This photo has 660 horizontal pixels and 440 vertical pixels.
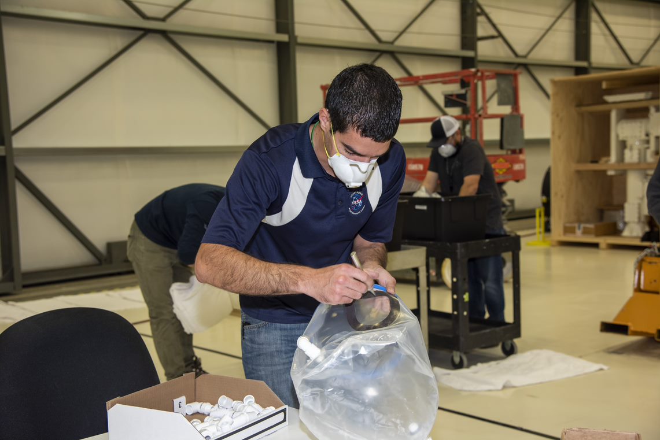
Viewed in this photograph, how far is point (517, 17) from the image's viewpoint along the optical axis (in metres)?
12.7

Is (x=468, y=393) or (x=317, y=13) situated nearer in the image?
(x=468, y=393)

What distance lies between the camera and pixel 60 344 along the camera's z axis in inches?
71.3

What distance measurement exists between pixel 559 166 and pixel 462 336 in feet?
19.5

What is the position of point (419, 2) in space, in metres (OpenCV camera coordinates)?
(1.48, -3.59, 11.30)

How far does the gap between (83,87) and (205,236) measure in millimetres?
6797

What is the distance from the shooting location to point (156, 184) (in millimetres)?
8492

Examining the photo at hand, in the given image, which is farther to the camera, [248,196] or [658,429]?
[658,429]

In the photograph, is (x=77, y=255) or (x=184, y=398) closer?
(x=184, y=398)

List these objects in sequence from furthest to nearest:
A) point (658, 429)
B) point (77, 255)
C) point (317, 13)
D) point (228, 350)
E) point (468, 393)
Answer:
point (317, 13) > point (77, 255) > point (228, 350) > point (468, 393) > point (658, 429)

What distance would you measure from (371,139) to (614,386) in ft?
9.50

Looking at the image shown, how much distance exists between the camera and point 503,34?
12.4 meters

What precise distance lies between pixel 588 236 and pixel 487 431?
22.1ft

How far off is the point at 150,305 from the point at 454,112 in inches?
355

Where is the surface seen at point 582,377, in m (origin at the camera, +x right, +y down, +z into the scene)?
(1.50, 0.94, 4.07)

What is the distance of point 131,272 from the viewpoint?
8375 millimetres

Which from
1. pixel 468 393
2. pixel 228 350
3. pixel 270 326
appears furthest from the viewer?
pixel 228 350

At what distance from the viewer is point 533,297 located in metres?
6.36

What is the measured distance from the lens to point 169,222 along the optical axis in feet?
12.0

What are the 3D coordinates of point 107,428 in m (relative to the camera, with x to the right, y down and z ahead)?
(-0.59, 0.56, 1.83)

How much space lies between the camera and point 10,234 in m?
7.24

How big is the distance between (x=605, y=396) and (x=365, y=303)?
252cm

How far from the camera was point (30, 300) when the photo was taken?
6.85 meters
